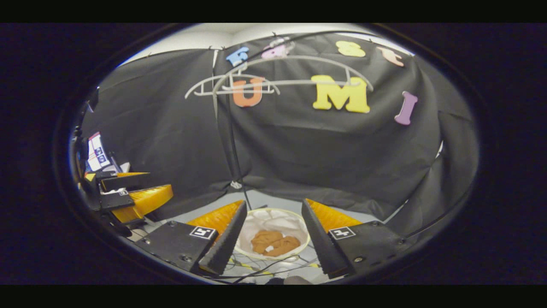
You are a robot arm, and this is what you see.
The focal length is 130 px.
Q: Please report the distance between the lens and the surface at (185,232).
Options: 21 cm | 3 cm | 11 cm | 6 cm
A: 6 cm
Q: Range to the surface at (234,191)?
Options: 268 cm | 139 cm
A: 139 cm
Q: Looking at this photo, what's the depth of the surface at (298,165)?
Options: 77 cm | 52 cm | 114 cm | 169 cm
A: 114 cm
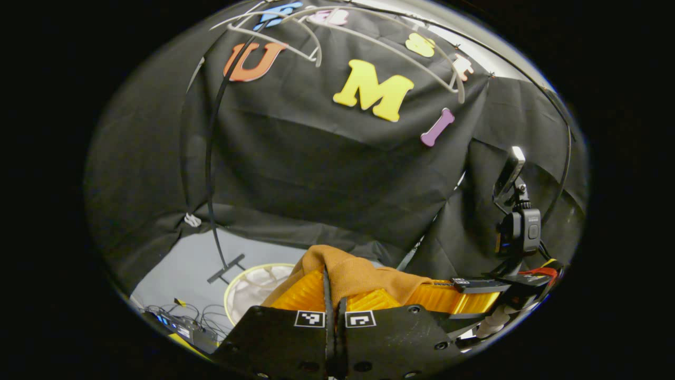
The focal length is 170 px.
Q: Please report the distance between the lens and the brown garment at pixel (352,272).
Options: 5 cm | 11 cm
A: 11 cm
Q: Range to the surface at (416,115)?
Options: 72 cm | 37 cm
A: 72 cm
Q: Looking at this photo, what's the depth of the surface at (470,259)?
Options: 77 cm | 119 cm
A: 77 cm
